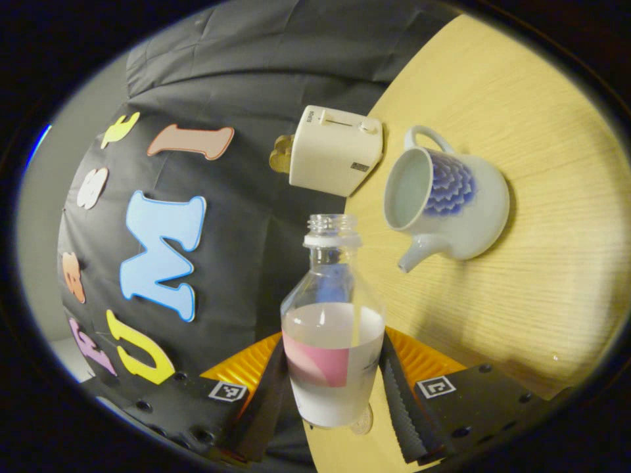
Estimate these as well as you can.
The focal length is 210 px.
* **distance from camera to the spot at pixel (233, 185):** 21.2 inches
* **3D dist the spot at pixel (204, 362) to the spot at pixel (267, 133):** 32.6 inches
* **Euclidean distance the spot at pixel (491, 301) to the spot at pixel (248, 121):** 29.9 inches
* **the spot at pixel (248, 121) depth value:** 22.7 inches
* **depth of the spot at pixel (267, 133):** 22.7 inches
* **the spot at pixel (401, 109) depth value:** 11.0 inches
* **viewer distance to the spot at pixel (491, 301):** 3.9 inches
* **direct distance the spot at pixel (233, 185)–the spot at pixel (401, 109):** 18.3 inches
